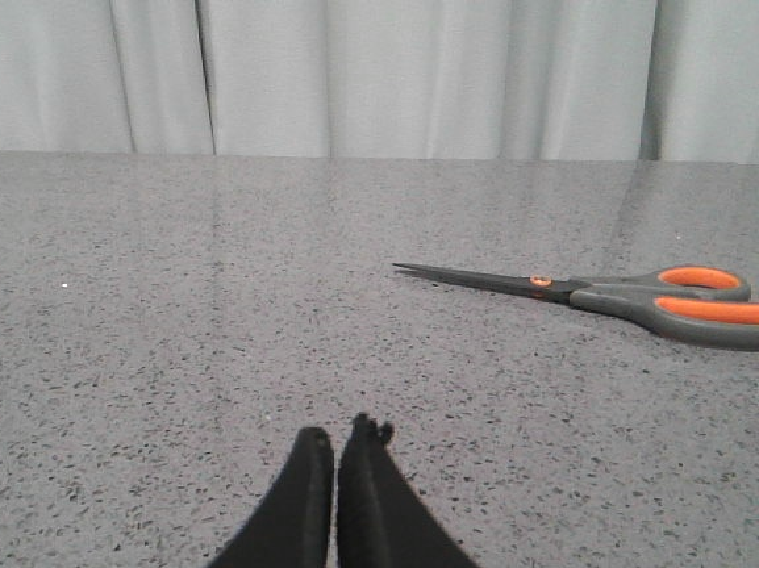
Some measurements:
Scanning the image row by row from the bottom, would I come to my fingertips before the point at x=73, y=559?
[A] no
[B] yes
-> A
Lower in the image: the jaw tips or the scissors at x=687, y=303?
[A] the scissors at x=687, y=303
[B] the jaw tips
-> B
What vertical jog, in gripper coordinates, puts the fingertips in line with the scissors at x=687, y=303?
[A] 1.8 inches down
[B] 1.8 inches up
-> A
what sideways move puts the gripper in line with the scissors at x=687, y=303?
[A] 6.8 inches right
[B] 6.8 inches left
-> A
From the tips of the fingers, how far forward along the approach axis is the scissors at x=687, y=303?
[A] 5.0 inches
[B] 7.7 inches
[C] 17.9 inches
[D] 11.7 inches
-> B
